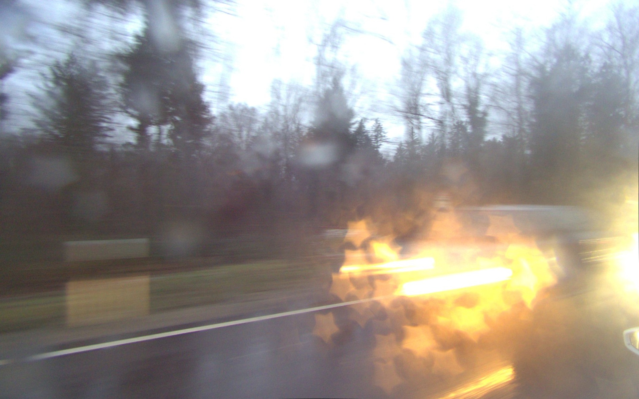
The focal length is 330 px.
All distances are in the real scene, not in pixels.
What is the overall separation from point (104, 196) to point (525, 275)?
13.8 m

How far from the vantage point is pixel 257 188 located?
1436cm

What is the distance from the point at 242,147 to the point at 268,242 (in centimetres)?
651

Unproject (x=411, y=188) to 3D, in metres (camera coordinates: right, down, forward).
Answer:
(5.95, -0.86, 21.78)

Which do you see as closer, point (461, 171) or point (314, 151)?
point (314, 151)

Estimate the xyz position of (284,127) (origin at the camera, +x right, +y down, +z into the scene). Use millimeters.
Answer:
(-2029, -3824, 17472)

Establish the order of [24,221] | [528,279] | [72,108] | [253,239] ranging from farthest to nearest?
[24,221] → [72,108] → [253,239] → [528,279]

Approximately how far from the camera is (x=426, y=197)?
77.6 ft

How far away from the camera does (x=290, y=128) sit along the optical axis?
1755 cm

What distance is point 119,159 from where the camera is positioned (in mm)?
18772

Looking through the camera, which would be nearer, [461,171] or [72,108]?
[72,108]

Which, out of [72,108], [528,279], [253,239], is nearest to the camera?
[528,279]

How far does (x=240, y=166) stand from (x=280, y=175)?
3.24m

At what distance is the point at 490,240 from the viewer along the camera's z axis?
5165 millimetres

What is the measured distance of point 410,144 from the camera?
21.7 metres

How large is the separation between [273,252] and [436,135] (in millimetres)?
16129

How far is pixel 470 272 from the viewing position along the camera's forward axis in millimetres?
4921

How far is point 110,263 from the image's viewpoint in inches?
342

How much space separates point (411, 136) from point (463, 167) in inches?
411

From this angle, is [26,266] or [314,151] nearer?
[26,266]

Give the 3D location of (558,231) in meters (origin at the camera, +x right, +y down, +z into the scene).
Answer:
(3.67, 0.44, 5.07)

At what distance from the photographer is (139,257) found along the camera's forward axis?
849 centimetres

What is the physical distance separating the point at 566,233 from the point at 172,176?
64.4ft
